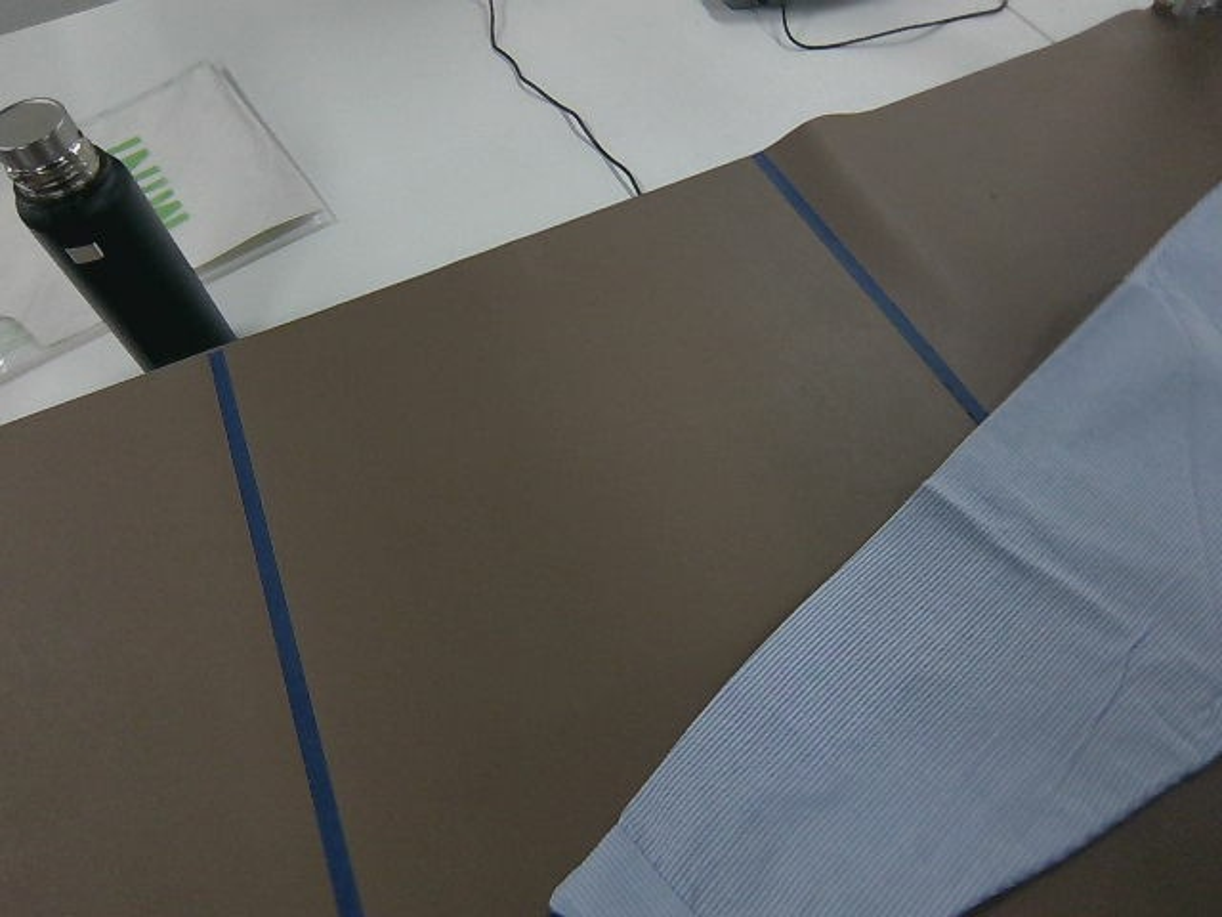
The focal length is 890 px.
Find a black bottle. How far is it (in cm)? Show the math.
Location: (83, 205)
Endpoints: (62, 266), (147, 202)
Span in the image = √((147 − 62)² + (266 − 202)²) = 106 px
Actual span ≈ 6.0 cm
Distance = focal length × actual span / span in the image = 890 × 6.0 / 106 = 50.4 cm
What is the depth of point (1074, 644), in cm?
39.6
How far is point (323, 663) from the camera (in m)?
0.403
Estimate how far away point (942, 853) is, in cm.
34.7
